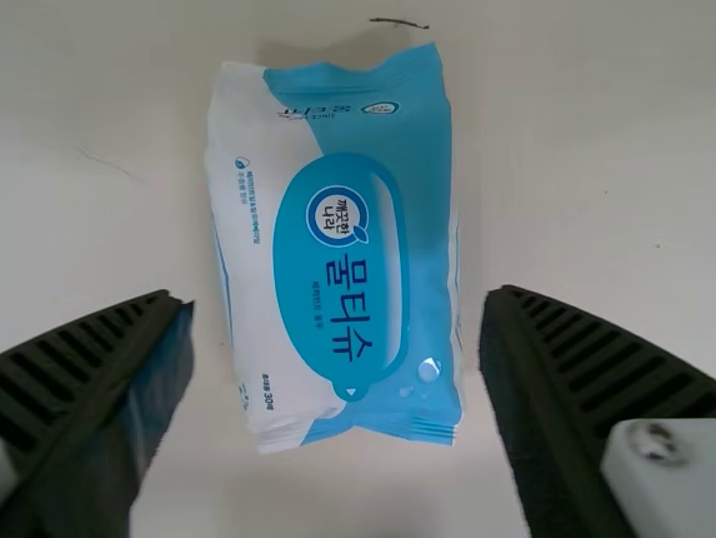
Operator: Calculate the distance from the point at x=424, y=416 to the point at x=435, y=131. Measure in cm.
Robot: 10.2 cm.
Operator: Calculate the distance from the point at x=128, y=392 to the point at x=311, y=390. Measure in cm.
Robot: 9.1 cm.
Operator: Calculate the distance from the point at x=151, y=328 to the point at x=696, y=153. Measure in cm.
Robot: 21.9 cm.
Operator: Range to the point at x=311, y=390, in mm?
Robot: 172 mm.
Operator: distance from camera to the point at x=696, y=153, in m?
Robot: 0.200 m.
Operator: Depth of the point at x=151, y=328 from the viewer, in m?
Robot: 0.103 m.
